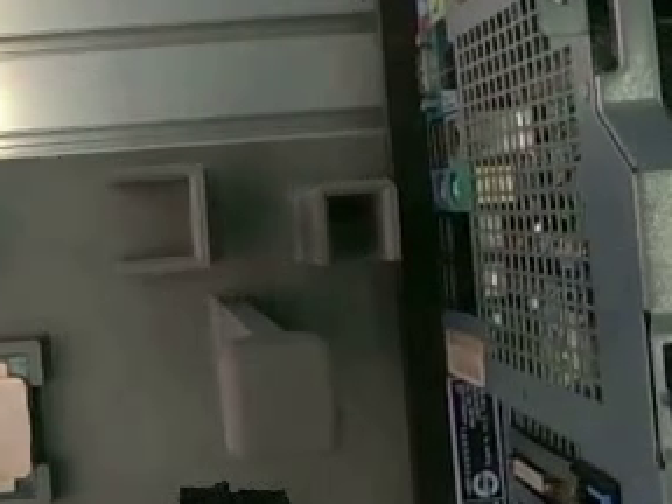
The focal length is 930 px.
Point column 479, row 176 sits thirty-two centimetres from the camera.
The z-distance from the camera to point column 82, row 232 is thirty-six centimetres.
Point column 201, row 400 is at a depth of thirty-seven centimetres.
